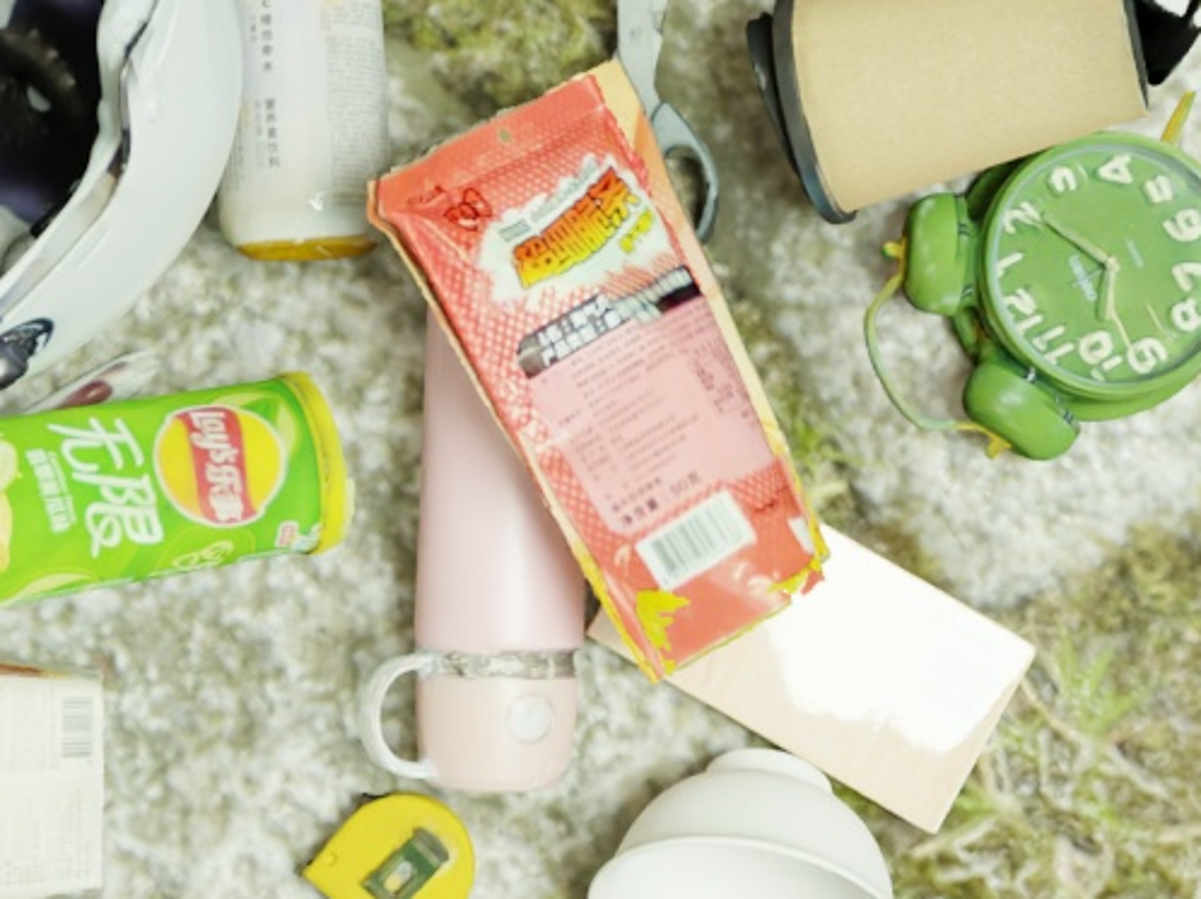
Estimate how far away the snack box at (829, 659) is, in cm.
86.3
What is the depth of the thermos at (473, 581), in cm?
83.9
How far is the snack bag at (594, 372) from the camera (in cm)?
80.0
